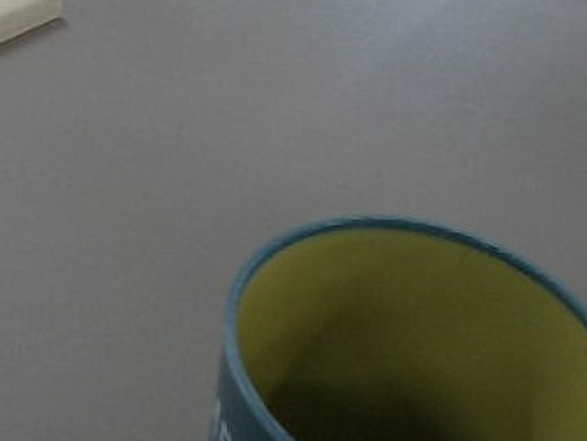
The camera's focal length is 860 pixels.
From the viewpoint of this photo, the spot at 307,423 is 9 in away.
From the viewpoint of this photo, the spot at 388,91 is 18 in away.
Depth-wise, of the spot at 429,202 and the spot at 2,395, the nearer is the spot at 2,395.
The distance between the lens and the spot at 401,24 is 21 in.
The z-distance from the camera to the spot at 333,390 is 9 in.
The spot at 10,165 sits 14 in from the camera.
